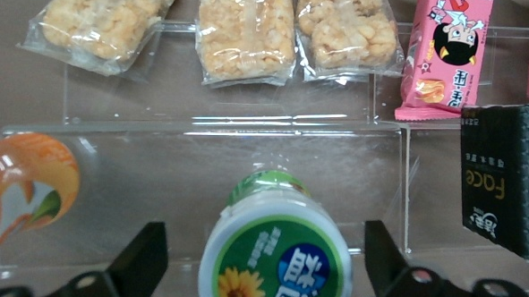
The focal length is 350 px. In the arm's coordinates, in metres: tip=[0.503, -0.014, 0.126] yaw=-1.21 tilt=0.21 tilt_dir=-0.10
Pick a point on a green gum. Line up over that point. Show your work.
Green gum: pixel (276, 258)
Going straight down, the gripper lands at: (268, 225)
Offset right in the image ≈ 0.002 m
Offset up in the image ≈ -0.001 m
Image right, in the arm's axes = (cos(yaw), sin(yaw)) = (cos(-1.21), sin(-1.21)) = (0.353, -0.936)
Image up, in the arm's axes = (-sin(yaw), cos(yaw)) = (0.936, 0.353)
Move = offset right × image right + offset up × image up = 0.002 × (0.353, -0.936) + (-0.001) × (0.936, 0.353) = (0.000, -0.002) m
Target = tip + move = (0.503, -0.014) + (0.000, -0.002) = (0.503, -0.016) m
Length of the move = √(0.000² + (-0.002)²) = 0.002 m
Lined up before moving (within 0.02 m)? 0.002 < 0.02, so yes
